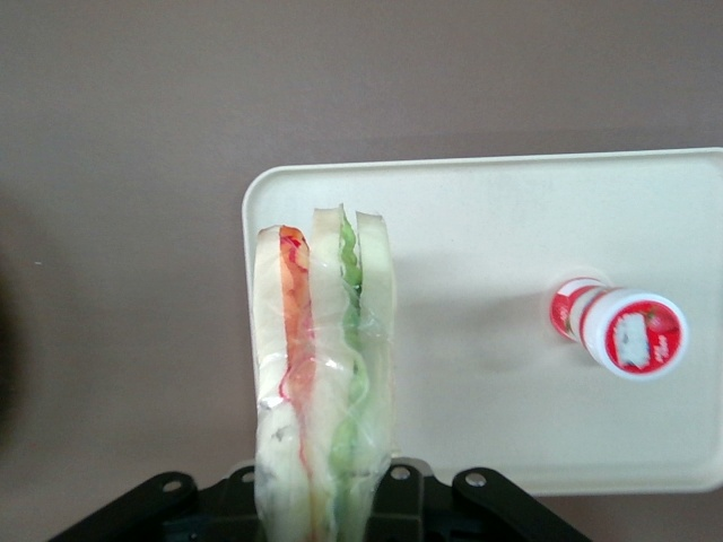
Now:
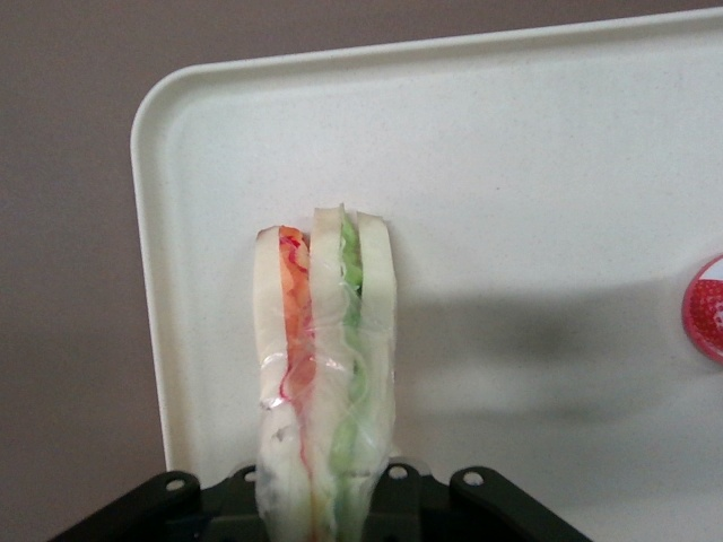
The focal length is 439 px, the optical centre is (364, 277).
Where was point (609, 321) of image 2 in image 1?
[511, 315]
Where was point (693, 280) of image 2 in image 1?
[555, 293]
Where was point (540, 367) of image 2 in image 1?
[473, 340]
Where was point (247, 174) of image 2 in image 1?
[309, 227]
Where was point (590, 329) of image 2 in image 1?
[500, 319]
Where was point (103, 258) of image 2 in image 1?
[217, 272]
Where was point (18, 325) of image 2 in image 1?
[161, 312]
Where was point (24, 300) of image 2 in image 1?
[165, 297]
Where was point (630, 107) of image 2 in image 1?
[525, 199]
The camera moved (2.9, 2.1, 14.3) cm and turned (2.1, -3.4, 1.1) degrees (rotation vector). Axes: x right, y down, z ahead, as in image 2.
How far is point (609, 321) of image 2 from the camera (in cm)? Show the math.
Same point in image 1: (511, 315)
Lens distortion: small
Without the rotation = (511, 315) rotated by (-2.1, 3.4, -1.1) degrees = (542, 329)
Shift in x = 542 - 609 = -67 px
Pixels from centre = 542 - 364 = 178 px
Depth = (focal length * move right - pixels from centre * move ahead) / shift = (439 * 2.9 - 178 * 14.3) / (-67) = (1273.1 - 2545.4) / (-67) = -1272.3 / (-67) = 19.0 cm
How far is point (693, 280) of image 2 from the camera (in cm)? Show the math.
Same point in image 1: (555, 293)
Lens distortion: small
Without the rotation = (555, 293) rotated by (-2.1, 3.4, -1.1) degrees = (588, 306)
Shift in x = 588 - 693 = -105 px
Pixels from centre = 588 - 364 = 224 px
Depth = (focal length * move right - pixels from centre * move ahead) / shift = (439 * 2.9 - 224 * 14.3) / (-105) = (1273.1 - 3203.2) / (-105) = -1930.1 / (-105) = 18.4 cm
